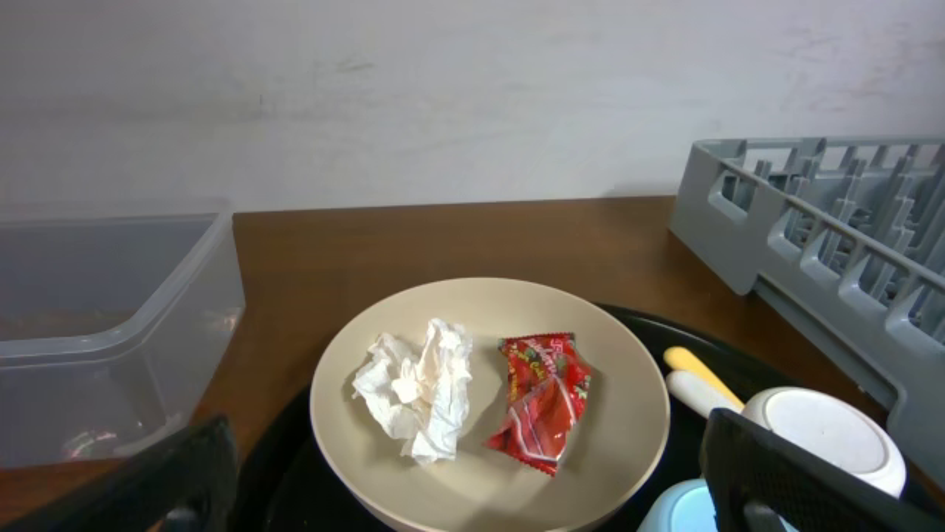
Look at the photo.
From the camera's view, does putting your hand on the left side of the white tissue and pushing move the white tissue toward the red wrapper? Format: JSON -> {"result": "yes"}
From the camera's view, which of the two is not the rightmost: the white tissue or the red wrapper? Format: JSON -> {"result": "the white tissue"}
